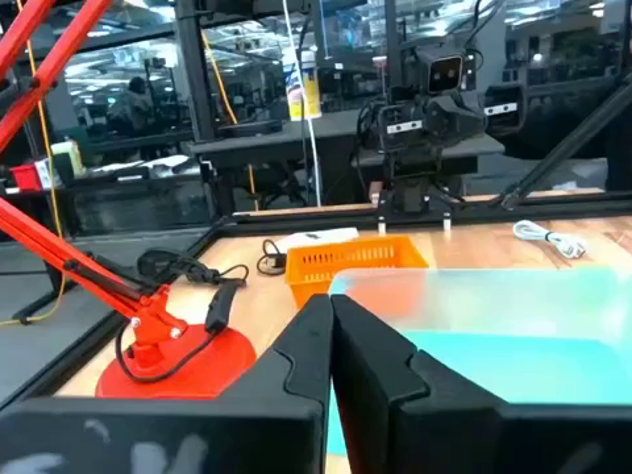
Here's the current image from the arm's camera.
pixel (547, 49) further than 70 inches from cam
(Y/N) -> Y
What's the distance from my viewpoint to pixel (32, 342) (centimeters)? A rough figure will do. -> around 217 centimeters
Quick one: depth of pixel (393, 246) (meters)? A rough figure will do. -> around 0.55 meters
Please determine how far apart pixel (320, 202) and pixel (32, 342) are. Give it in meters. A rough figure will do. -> around 1.99 meters
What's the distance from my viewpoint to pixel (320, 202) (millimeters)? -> around 1090 millimeters
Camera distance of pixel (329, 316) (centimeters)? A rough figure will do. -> around 9 centimeters
